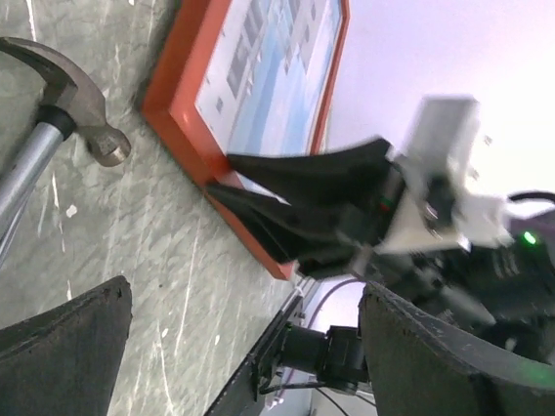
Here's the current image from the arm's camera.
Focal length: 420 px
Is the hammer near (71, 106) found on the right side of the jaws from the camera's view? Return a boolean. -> false
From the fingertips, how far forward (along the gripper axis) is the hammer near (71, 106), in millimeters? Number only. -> 81
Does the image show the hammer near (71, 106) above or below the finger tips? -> above
